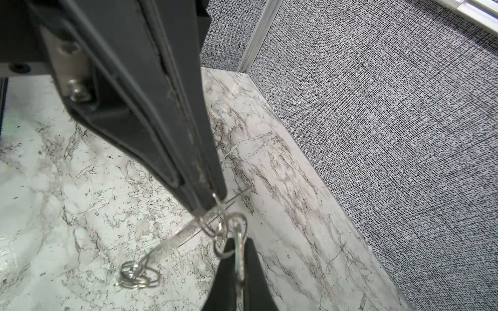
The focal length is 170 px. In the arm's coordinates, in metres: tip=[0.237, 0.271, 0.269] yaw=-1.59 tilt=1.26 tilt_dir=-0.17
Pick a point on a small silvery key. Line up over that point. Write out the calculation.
Small silvery key: pixel (238, 246)
Spot straight below the gripper: (166, 298)
Offset right in the image ≈ -0.006 m (as if seen from straight overhead; perspective puts the point's pixel right of the landing spot)
Offset up in the image ≈ -0.002 m
Image right, in the arm's axes = (cos(yaw), sin(yaw)) = (cos(-1.59), sin(-1.59)) = (-0.019, -1.000)
Image up, in the arm's axes = (-sin(yaw), cos(yaw)) = (1.000, -0.019)
Move = offset right · image right + offset up · image up = -0.006 · (-0.019, -1.000) + (-0.002) · (1.000, -0.019) = (-0.002, 0.006) m
Goal = tip + move = (0.237, 0.271) + (-0.002, 0.006) = (0.235, 0.277) m
Length of the move = √((-0.002)² + 0.006²) = 0.006 m
Lined up before the move (within 0.02 m)? 0.006 < 0.02, so yes
